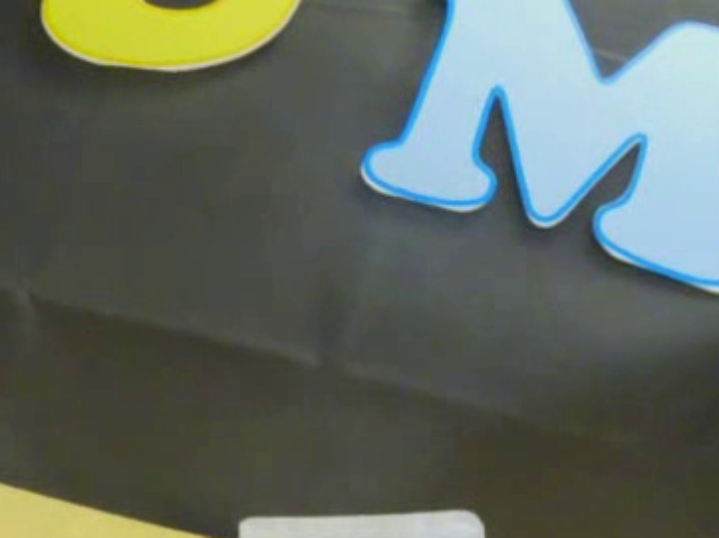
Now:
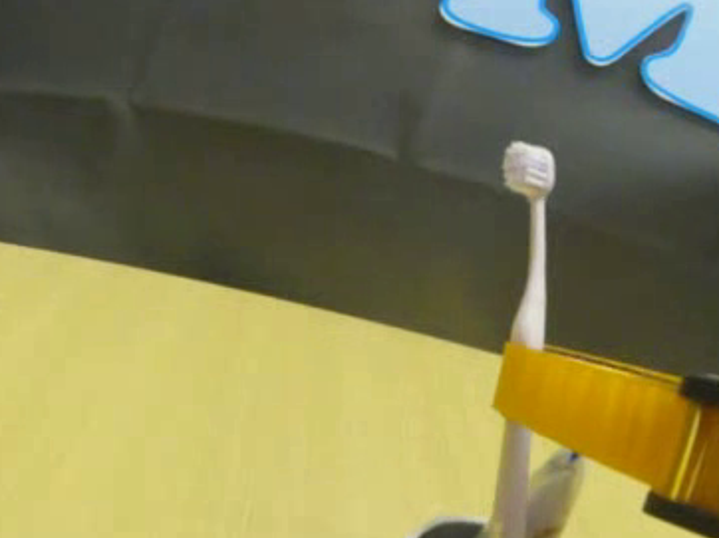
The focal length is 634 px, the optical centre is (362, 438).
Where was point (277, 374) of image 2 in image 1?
out of view
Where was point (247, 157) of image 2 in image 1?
[151, 363]
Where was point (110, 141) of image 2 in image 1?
[8, 340]
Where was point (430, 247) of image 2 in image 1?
[358, 474]
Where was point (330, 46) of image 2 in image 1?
[239, 230]
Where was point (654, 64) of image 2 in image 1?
[607, 217]
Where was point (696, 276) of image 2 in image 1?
[673, 467]
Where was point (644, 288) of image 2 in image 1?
[612, 492]
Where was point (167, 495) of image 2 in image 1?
out of view
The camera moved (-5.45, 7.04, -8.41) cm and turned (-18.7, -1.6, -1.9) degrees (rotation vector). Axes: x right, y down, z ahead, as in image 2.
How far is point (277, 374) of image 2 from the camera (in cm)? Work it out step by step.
Same point in image 1: out of view, so can't triangulate
Depth by eye ≈ 53.4 cm
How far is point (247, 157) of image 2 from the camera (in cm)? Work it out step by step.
Same point in image 1: (151, 363)
Lens distortion: too large to triangulate
Depth by eye ≈ 60.0 cm
